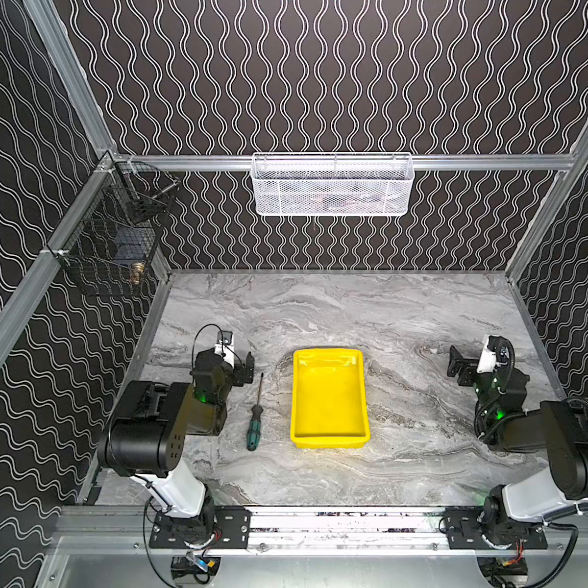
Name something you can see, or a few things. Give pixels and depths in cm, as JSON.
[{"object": "aluminium back crossbar", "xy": [123, 163], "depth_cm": 93.0}, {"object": "yellow plastic bin", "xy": [330, 404], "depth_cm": 92.7}, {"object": "black wire mesh basket", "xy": [116, 239], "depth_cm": 92.5}, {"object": "white wire mesh basket", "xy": [334, 187], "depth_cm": 62.0}]
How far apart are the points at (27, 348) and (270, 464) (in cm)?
54.5
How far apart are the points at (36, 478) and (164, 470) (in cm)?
43.8
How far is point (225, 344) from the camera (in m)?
0.831
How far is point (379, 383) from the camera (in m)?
0.975
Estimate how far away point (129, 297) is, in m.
1.077
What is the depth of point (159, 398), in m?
0.556
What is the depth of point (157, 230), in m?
1.130
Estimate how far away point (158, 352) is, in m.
1.035
